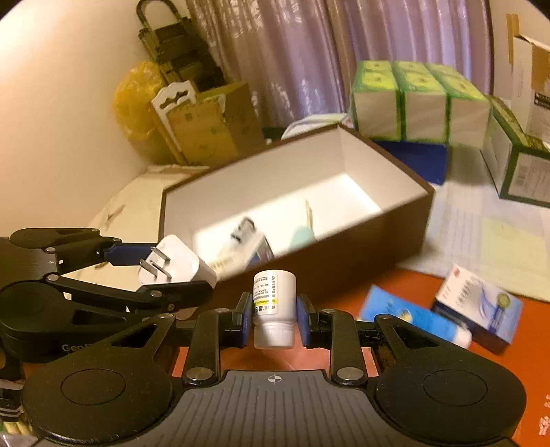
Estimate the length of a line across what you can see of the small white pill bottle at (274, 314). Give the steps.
Real size ≈ 4.1 cm
Opposite edges: (274, 270), (274, 349)
Apparent size = 349 − 270 = 79 px
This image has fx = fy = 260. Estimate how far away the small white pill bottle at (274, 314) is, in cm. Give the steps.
Depth = focal length × real size / apparent size = 260 × 4.1 / 79 = 13.5 cm
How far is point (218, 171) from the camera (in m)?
0.42
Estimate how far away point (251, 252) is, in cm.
35.2
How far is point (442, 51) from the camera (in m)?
0.81
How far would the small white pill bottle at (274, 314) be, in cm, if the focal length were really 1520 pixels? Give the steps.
Depth = focal length × real size / apparent size = 1520 × 4.1 / 79 = 78.9 cm
